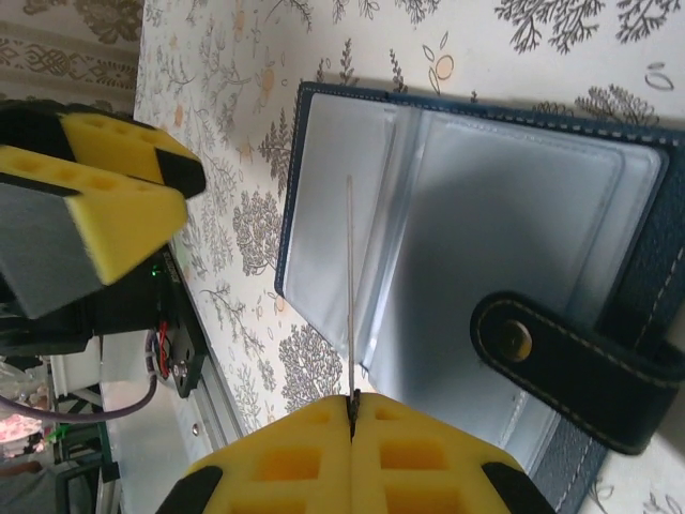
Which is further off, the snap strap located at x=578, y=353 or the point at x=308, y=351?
It would be the point at x=308, y=351.
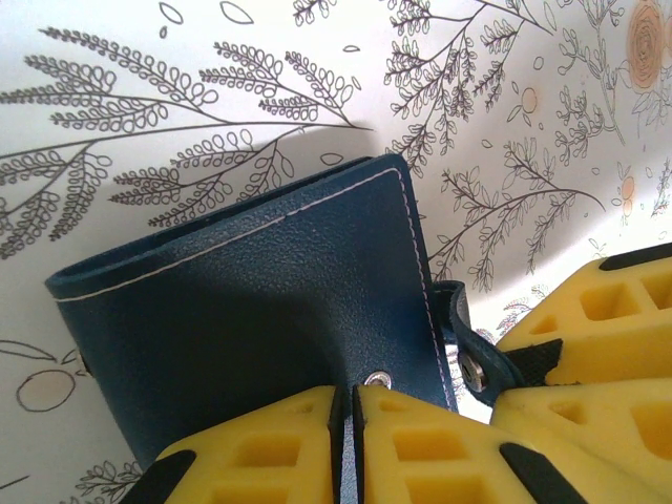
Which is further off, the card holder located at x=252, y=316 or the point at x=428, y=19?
It would be the point at x=428, y=19.
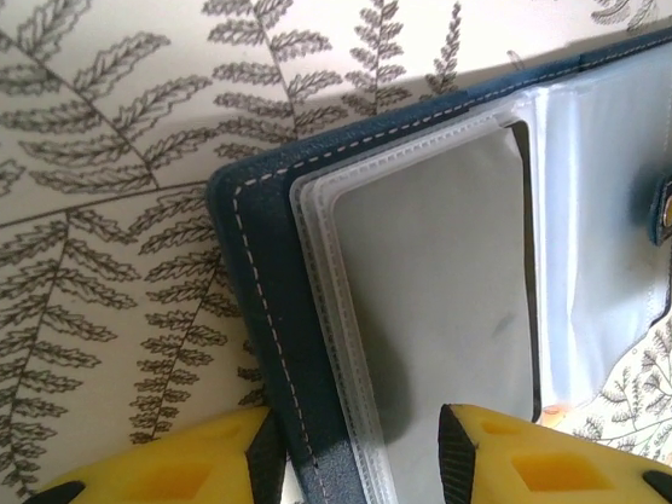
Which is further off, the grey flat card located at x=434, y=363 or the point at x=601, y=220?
It would be the point at x=601, y=220.
